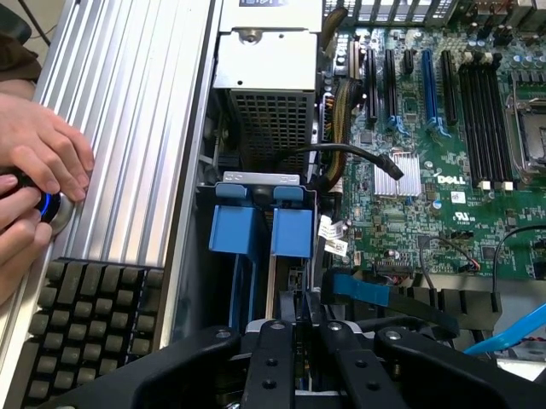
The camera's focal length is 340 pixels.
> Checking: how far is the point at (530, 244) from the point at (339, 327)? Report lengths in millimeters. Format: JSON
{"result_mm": 285}
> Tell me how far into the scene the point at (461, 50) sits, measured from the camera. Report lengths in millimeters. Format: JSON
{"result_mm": 368}
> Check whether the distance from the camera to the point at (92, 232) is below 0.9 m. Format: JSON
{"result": true}
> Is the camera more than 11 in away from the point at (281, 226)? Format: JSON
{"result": false}
